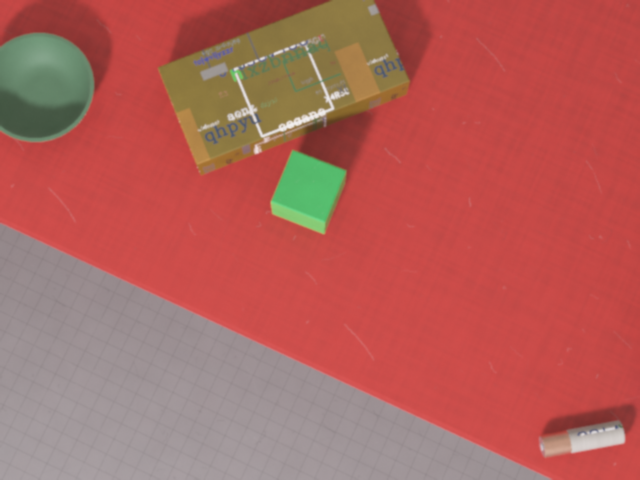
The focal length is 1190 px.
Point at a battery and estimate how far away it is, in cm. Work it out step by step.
Pixel: (581, 439)
Opposite edges: (540, 446), (623, 431)
Apparent span = √((623 - 540)² + (446 - 431)²) = 84 px
True span ≈ 6.7 cm
Distance = focal length × true span / apparent span = 1190 × 6.7 / 84 = 94.9 cm
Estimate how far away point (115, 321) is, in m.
1.59
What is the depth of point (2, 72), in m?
1.00
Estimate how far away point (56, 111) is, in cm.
100.5
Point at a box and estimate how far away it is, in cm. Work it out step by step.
Pixel: (283, 81)
Opposite edges: (179, 121), (390, 38)
Apparent span = √((390 - 179)² + (121 - 38)²) = 227 px
True span ≈ 18.7 cm
Distance = focal length × true span / apparent span = 1190 × 18.7 / 227 = 98.0 cm
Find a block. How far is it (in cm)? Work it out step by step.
Pixel: (308, 191)
Opposite edges: (296, 222), (320, 161)
Apparent span = √((320 - 296)² + (222 - 161)²) = 66 px
True span ≈ 5.5 cm
Distance = focal length × true span / apparent span = 1190 × 5.5 / 66 = 99.2 cm
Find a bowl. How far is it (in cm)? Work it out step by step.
Pixel: (43, 87)
Opposite edges: (46, 33), (46, 140)
Apparent span = 140 - 33 = 107 px
True span ≈ 9.0 cm
Distance = focal length × true span / apparent span = 1190 × 9.0 / 107 = 100.1 cm
